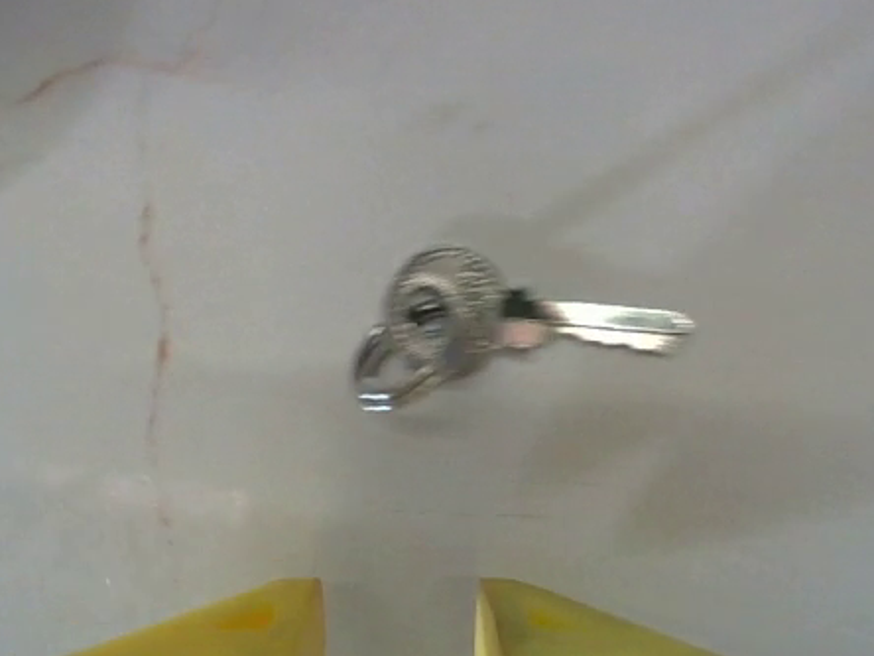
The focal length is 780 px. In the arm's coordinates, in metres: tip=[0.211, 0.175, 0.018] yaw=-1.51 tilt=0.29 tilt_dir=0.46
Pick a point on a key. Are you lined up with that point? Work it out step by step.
Key: pixel (522, 326)
Where the gripper would land: (406, 590)
Gap right in the picture ≈ 0.013 m
Gap up in the picture ≈ 0.035 m
Picture right, in the arm's axes = (cos(yaw), sin(yaw)) = (cos(-1.51), sin(-1.51)) = (0.061, -0.998)
Picture up, in the arm's axes = (-sin(yaw), cos(yaw)) = (0.998, 0.061)
Move = gap right * picture right + gap up * picture up = 0.013 * (0.061, -0.998) + 0.035 * (0.998, 0.061) = (0.036, -0.011) m
New position = tip + move = (0.211, 0.175) + (0.036, -0.011) = (0.247, 0.164) m
Distance to move = sqrt(0.036^2 + (-0.011)^2) = 0.038 m
Lined up (within 0.02 m)? 0.038 >= 0.02, so no
